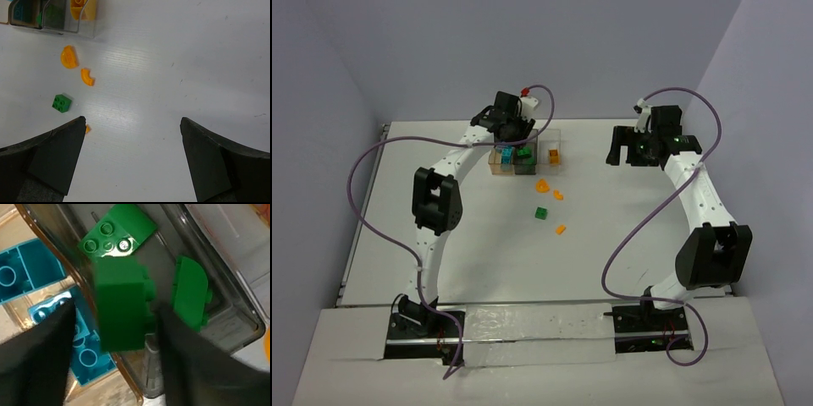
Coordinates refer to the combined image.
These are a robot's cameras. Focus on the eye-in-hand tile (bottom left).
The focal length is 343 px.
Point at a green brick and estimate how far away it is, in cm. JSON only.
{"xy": [121, 306], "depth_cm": 13.5}
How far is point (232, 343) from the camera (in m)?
0.196
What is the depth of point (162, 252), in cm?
25.2
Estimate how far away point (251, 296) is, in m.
0.186
